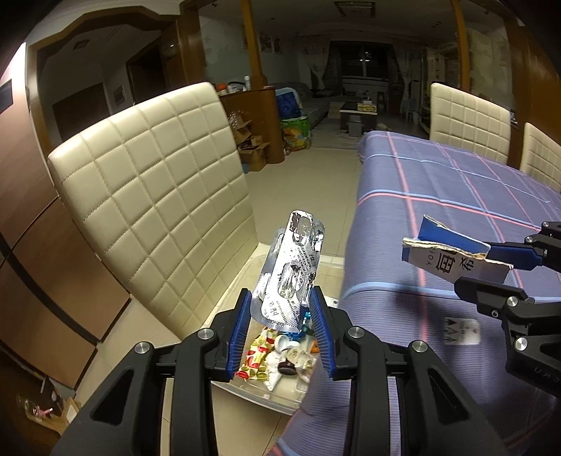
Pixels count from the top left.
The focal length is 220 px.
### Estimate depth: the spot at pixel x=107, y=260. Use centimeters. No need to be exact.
Around 25 centimeters.

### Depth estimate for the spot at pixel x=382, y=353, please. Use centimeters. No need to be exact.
6 centimeters or so.

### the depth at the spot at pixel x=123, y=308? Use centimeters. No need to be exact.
108 centimeters, roughly.

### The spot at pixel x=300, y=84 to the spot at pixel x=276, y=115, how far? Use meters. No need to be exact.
Just about 3.62 meters.

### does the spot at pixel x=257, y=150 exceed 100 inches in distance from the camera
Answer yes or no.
no

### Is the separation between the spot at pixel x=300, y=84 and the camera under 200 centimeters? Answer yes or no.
no

